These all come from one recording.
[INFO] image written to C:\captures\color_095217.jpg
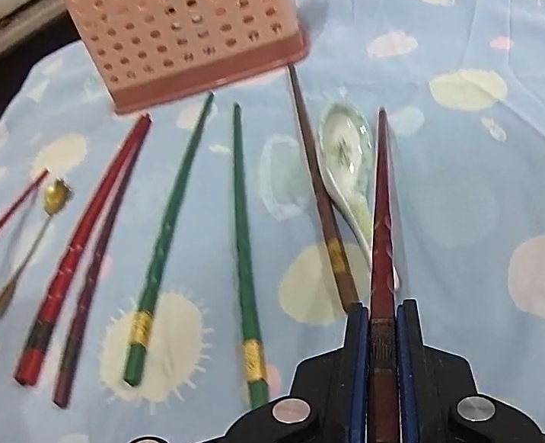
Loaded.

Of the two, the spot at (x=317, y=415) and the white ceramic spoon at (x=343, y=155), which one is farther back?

the white ceramic spoon at (x=343, y=155)

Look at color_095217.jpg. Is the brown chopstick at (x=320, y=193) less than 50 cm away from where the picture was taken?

yes

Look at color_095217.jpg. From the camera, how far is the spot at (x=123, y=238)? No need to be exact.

29 cm

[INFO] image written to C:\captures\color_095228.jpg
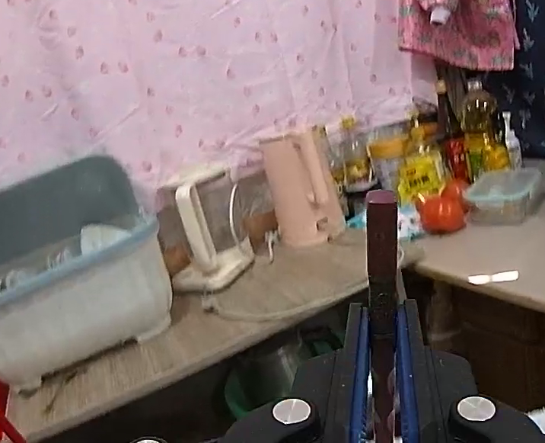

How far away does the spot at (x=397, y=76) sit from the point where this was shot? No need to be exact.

123 cm

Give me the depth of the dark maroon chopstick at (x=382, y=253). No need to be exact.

11 cm

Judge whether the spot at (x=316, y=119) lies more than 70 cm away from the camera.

yes

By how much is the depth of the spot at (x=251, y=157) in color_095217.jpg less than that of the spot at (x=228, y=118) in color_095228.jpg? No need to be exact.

75 cm

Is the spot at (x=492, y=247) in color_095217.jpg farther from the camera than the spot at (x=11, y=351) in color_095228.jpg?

no

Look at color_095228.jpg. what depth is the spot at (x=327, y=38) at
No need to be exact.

113 cm

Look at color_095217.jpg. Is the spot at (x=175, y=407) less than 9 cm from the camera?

no

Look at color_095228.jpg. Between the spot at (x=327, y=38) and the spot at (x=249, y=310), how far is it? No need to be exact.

72 cm

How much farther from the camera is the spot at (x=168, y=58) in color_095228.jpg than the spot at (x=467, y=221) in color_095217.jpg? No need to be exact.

75 cm

